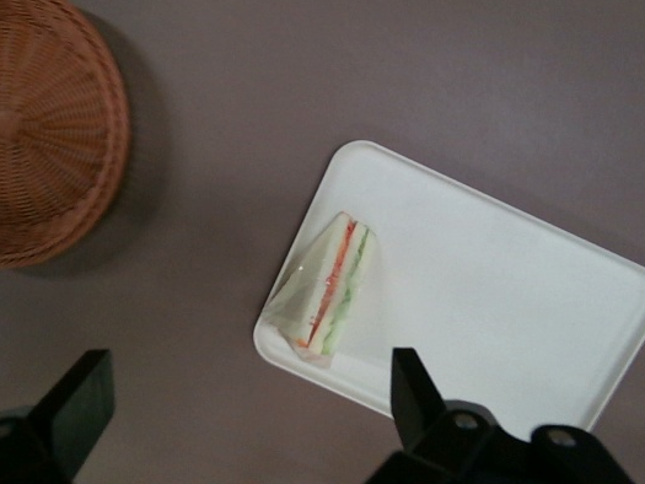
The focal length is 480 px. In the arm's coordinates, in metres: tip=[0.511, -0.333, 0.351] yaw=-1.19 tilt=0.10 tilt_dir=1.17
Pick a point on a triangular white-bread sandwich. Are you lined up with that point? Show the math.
Triangular white-bread sandwich: at (307, 311)
Spot straight below the gripper: (323, 213)
Error right in the picture ≈ -0.012 m
Error up in the picture ≈ -0.081 m
Picture right, in the arm's axes = (cos(yaw), sin(yaw)) = (cos(-1.19), sin(-1.19)) = (0.372, -0.928)
Picture up, in the arm's axes = (-sin(yaw), cos(yaw)) = (0.928, 0.372)
Move = error right · picture right + error up · picture up = -0.012 · (0.372, -0.928) + (-0.081) · (0.928, 0.372) = (-0.080, -0.019) m
New position = tip + move = (0.511, -0.333) + (-0.080, -0.019) = (0.431, -0.352) m
Distance to move = √((-0.080)² + (-0.019)²) = 0.082 m
Lined up (within 0.02 m)? 0.082 ≥ 0.02, so no
